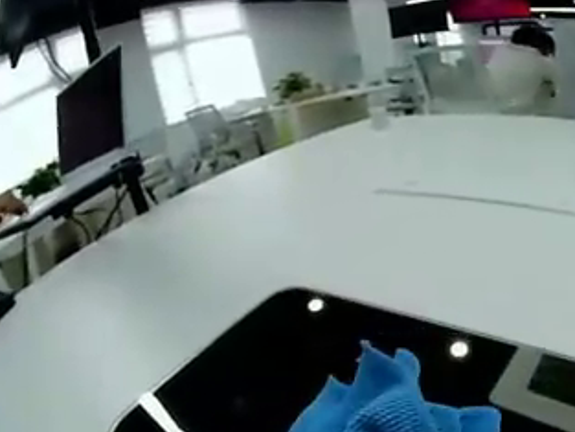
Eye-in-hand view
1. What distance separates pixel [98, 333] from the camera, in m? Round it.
0.31
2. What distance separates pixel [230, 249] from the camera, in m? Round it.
0.39
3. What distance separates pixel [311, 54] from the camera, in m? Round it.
6.19
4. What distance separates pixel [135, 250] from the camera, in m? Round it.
0.51
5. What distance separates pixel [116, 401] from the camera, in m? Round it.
0.21
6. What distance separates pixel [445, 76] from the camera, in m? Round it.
1.67
